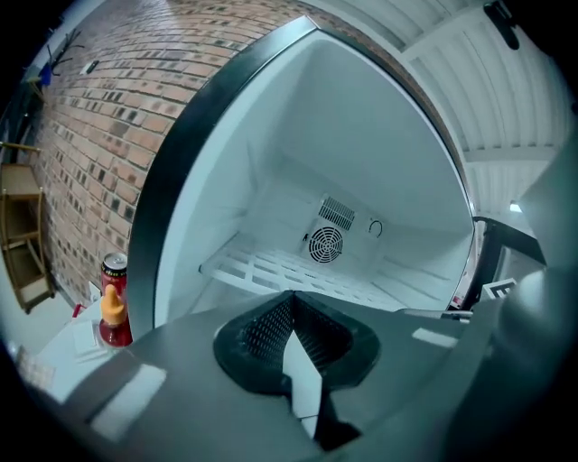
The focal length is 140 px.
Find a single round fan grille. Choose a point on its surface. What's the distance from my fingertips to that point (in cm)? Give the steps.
Where the fingertips would meet: pixel (300, 289), depth ≈ 11.0 cm
Single round fan grille: pixel (324, 243), depth ≈ 27.8 cm
Forward = object depth - fingertip depth = 27.8 - 11.0 = 16.8 cm
Right of the fingertips ≈ 6.2 cm
Down from the fingertips ≈ -1.9 cm
Total distance = √(forward² + right² + down²) = √(16.8² + 6.2² + (-1.9)²) = 18.0 cm
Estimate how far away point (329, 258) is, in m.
0.290
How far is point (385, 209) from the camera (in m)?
0.281
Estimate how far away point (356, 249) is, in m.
0.311
